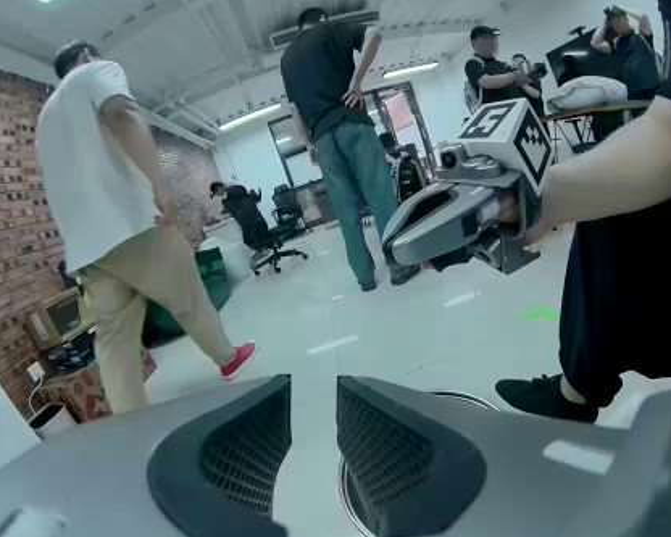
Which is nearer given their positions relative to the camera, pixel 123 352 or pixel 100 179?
pixel 100 179

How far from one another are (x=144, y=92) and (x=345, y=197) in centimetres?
298.6

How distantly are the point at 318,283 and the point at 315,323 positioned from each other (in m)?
0.61

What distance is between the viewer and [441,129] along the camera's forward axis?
467.0cm

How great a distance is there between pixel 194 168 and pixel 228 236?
157.1 centimetres

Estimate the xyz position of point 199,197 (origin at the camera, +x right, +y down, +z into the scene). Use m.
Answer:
(-2.157, -1.138, 3.429)

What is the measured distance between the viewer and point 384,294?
1412 mm

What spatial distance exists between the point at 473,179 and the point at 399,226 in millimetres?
86

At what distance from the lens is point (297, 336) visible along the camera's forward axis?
124.9 cm

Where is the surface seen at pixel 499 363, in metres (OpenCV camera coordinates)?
(0.533, 0.307, 0.697)

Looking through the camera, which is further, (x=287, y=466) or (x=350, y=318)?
(x=350, y=318)

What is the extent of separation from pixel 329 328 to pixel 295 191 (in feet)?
13.85

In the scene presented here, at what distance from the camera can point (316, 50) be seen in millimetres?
1050

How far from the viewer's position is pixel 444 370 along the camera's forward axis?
2.489 feet

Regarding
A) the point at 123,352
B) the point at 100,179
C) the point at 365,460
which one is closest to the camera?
the point at 365,460

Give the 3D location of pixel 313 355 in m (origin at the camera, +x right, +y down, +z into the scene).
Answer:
(-0.093, 0.392, 1.056)

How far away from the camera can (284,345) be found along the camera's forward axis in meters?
1.19

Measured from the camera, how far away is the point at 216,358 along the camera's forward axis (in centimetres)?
100.3

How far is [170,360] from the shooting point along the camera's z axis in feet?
4.38

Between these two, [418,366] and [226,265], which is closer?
[418,366]

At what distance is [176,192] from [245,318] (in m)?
2.36

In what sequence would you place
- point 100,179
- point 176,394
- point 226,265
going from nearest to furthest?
point 100,179, point 176,394, point 226,265

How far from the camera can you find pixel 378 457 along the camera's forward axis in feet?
0.26
